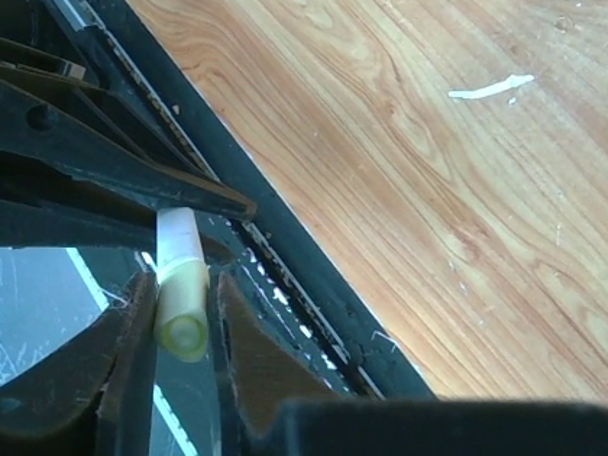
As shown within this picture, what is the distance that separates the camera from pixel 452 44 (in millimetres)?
278

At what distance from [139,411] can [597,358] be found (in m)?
0.214

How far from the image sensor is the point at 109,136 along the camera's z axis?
0.682 ft

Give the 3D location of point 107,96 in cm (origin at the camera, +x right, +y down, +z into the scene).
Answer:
(-7.5, -5.0, 22.9)

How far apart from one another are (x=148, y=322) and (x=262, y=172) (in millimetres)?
230

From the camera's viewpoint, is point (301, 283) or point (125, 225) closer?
point (125, 225)

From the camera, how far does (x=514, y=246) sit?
0.895 ft

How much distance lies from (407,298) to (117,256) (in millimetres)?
200

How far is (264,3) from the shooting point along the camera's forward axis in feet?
1.077

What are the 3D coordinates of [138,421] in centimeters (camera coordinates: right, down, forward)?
(-2.6, 3.1, 9.6)

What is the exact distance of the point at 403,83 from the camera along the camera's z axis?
0.958 feet

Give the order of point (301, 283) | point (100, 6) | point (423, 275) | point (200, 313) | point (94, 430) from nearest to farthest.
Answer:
1. point (94, 430)
2. point (200, 313)
3. point (423, 275)
4. point (301, 283)
5. point (100, 6)

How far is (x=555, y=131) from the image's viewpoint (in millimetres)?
261

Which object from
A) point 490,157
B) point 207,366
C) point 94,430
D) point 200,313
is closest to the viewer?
point 94,430

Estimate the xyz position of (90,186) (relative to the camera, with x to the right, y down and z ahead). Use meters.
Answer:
(-0.075, -0.015, 0.210)

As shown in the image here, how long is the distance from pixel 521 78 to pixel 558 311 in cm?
9.5

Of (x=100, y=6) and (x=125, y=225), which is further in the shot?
(x=100, y=6)

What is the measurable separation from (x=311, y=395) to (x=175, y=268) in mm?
75

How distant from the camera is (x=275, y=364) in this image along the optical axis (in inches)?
3.61

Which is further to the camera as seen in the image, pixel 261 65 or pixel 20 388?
pixel 261 65

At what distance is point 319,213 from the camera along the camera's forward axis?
32.2 cm

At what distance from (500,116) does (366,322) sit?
0.116 m

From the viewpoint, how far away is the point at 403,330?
303 millimetres
